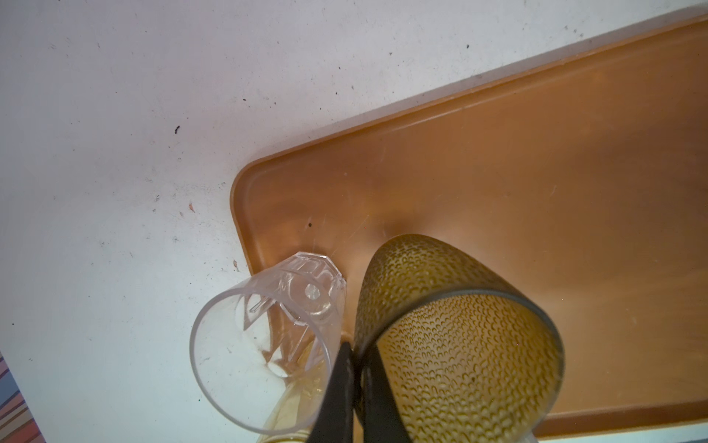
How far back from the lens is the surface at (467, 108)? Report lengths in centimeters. ~18.1 cm
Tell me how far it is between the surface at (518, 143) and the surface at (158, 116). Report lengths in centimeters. ~29.6 cm
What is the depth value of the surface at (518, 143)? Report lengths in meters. ~0.181 m
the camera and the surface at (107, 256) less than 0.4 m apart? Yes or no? yes
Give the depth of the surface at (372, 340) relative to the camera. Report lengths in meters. ~0.083 m
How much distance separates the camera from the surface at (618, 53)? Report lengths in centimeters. ~16.4 cm
